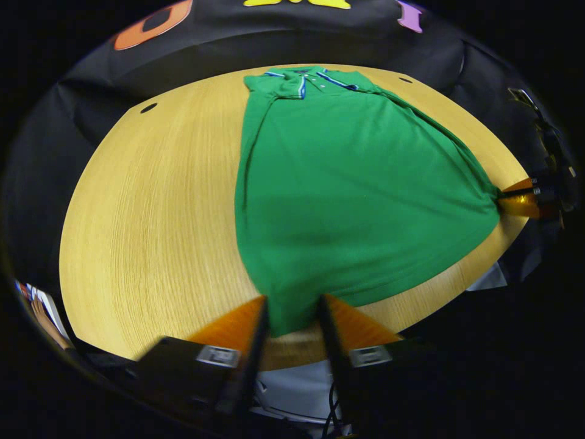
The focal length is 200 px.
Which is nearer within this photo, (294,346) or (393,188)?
(294,346)

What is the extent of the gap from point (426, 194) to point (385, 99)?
245mm

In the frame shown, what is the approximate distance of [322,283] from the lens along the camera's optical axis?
0.138m

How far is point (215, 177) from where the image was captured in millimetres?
189

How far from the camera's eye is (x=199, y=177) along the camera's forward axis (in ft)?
0.622

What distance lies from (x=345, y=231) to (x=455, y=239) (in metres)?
0.125

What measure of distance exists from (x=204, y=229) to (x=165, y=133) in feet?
0.779

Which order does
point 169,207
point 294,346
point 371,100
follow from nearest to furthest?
point 294,346 < point 169,207 < point 371,100

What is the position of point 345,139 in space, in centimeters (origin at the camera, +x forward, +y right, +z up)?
(20.7, 6.3, 10.8)

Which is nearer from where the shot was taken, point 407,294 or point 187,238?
point 407,294

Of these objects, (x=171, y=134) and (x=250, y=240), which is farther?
(x=171, y=134)

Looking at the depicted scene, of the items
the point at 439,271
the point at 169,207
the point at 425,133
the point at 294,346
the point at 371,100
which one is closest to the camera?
the point at 294,346

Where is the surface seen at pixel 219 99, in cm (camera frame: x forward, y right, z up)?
(29.2, -14.5, 26.4)

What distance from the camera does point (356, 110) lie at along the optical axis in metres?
0.244

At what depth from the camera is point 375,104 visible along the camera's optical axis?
0.256m

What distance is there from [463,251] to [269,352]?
0.695 feet

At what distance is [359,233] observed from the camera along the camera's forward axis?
0.505 feet

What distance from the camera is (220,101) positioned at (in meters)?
0.285

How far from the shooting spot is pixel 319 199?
0.170 meters

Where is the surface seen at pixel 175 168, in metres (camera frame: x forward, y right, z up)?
(0.199, -0.142, 0.070)

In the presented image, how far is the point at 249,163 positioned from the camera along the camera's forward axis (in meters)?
0.192

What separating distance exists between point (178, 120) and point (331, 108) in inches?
10.46

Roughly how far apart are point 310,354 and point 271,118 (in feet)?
0.992
